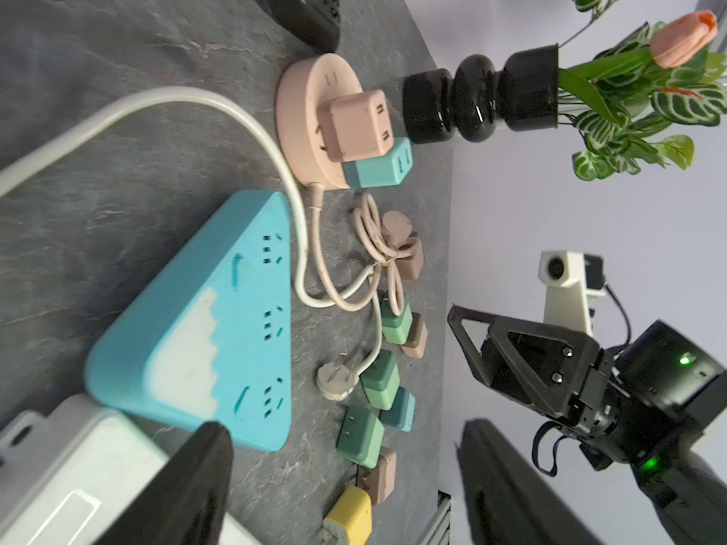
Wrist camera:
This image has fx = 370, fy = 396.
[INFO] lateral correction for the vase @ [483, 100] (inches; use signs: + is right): 6.9
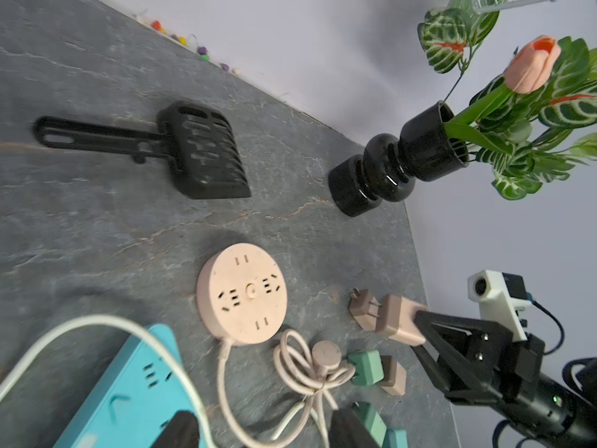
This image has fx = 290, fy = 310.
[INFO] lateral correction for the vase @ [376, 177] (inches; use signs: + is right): 6.9
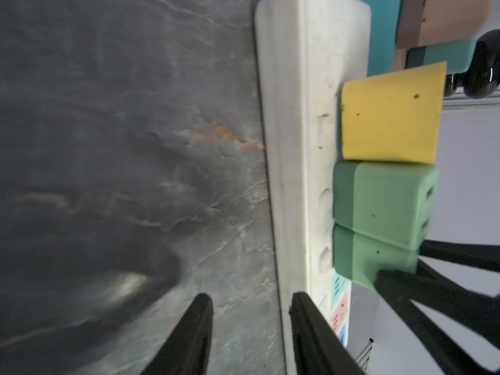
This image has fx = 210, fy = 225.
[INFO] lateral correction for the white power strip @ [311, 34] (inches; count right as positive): 1.1
